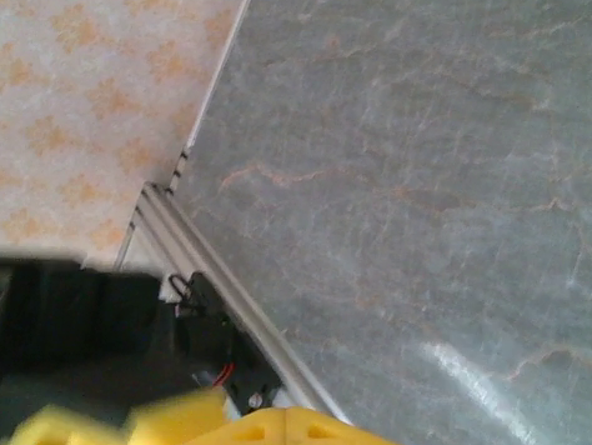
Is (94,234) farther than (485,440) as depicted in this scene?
Yes

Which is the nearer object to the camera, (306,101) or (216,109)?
(306,101)

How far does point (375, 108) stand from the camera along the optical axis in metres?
0.44

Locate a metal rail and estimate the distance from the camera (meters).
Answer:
(245, 308), 0.541 meters

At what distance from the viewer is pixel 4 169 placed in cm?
63.4

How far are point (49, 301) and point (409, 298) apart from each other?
297 mm

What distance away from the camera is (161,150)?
0.75m

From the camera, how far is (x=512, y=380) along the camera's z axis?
326 millimetres

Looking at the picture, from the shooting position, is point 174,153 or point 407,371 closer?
point 407,371

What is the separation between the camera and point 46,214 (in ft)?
2.29

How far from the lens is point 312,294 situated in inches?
18.57

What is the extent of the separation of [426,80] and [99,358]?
13.55 inches

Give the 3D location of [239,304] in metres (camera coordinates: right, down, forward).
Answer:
(-0.064, 0.092, 0.545)

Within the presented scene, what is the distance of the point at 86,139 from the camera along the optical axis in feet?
2.21

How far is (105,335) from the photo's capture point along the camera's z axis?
0.16 metres

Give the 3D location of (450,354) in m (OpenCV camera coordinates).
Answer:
(0.115, 0.098, 0.361)

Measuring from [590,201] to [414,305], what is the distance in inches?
5.71

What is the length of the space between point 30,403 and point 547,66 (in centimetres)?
35.5
